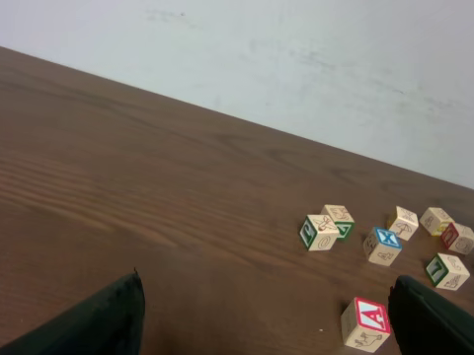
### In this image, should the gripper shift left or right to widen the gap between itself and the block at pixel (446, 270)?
left

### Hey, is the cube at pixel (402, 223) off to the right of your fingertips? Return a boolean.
True

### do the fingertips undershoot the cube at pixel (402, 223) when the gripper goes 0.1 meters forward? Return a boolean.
True

